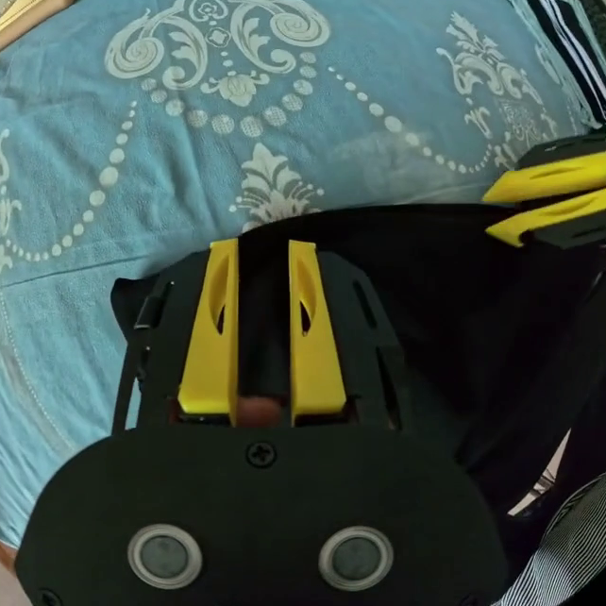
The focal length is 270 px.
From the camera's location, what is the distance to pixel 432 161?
0.893 ft

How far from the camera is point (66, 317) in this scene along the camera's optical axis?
0.210 metres

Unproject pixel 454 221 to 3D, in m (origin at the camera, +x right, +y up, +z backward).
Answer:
(0.185, 0.088, -0.282)

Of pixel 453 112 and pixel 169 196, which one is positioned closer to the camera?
pixel 169 196

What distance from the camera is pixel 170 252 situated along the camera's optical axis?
22.7 cm

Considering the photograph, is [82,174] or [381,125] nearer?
[82,174]

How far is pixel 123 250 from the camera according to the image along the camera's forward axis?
8.54 inches

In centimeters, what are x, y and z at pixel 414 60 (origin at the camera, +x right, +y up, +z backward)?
(17.7, 32.3, -25.4)

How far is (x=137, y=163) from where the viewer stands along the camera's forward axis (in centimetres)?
20.9

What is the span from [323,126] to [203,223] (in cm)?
16.6

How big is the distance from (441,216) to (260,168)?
8.36 inches

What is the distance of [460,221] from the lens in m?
0.283

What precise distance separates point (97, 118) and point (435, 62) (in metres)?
0.473

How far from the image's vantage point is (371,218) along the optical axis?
0.263 metres

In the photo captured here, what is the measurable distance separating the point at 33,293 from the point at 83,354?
3.77 inches

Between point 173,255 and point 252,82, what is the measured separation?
0.211 metres

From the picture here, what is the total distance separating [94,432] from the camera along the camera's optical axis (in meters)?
0.227

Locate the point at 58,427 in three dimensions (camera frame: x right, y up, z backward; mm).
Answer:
(-282, -171, -216)

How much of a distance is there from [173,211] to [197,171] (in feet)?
0.157

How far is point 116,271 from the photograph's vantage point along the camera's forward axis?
0.218m
